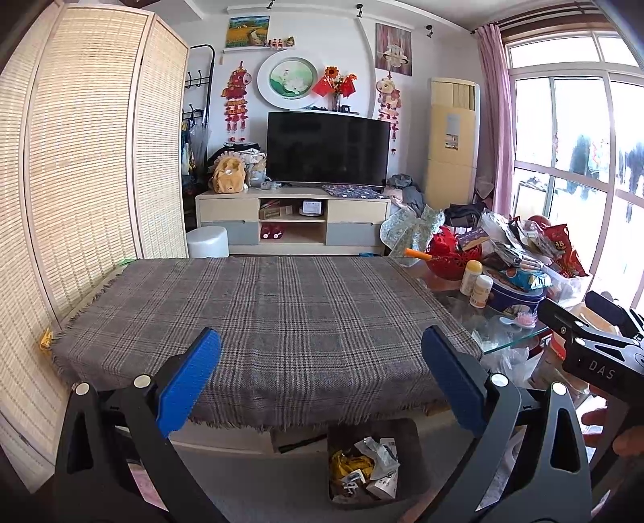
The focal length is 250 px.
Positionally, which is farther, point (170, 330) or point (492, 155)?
point (492, 155)

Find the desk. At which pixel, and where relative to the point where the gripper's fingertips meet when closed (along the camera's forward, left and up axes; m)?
[262, 306], offset (0.426, 0.140, -0.075)

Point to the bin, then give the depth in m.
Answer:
(368,463), 0.388 m

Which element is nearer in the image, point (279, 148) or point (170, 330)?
point (170, 330)

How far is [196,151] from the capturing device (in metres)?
1.850

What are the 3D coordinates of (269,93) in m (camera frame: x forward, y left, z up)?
(1.827, 0.477, 1.493)

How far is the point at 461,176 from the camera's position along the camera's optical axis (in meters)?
1.800

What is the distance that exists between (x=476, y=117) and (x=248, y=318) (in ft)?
7.322

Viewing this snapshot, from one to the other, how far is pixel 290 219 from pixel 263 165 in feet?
1.828

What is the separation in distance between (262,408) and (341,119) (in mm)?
2154

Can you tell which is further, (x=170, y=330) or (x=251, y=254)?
(x=251, y=254)

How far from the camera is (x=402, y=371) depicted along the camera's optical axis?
0.387 metres

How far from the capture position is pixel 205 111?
5.807ft

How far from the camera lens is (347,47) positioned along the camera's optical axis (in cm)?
171.4

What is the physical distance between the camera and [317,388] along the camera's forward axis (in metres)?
0.358

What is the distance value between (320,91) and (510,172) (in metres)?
1.785

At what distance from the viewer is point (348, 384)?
14.41 inches

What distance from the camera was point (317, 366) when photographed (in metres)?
0.399

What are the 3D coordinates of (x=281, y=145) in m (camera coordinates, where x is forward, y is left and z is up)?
(1.922, 0.348, 0.967)
